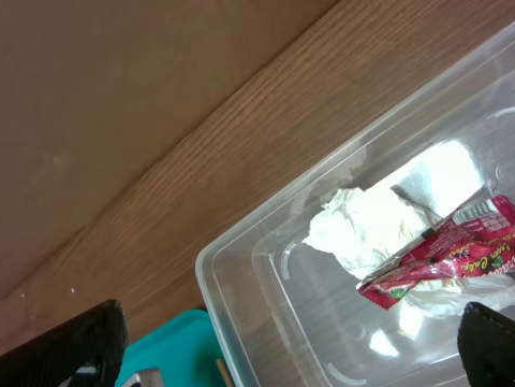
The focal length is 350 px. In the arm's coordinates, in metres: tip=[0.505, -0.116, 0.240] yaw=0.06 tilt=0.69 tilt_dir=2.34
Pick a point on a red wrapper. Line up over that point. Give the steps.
Red wrapper: at (483, 243)
Where the gripper would land: (409, 256)
Gap right in the picture: about 0.049 m
Gap up in the picture: about 0.010 m
Picture right, in the arm's axes = (cos(yaw), sin(yaw)) = (cos(0.06), sin(0.06)) = (0.998, 0.060)
Picture up, in the arm's axes = (-sin(yaw), cos(yaw)) = (-0.060, 0.998)
Move = gap right * picture right + gap up * picture up = 0.049 * (0.998, 0.060) + 0.010 * (-0.060, 0.998) = (0.048, 0.013) m
Target = tip + move = (0.505, -0.116) + (0.048, 0.013) = (0.553, -0.103) m
Distance to move = sqrt(0.048^2 + 0.013^2) = 0.050 m
Lined up before the move (within 0.02 m)? 0.050 >= 0.02, so no
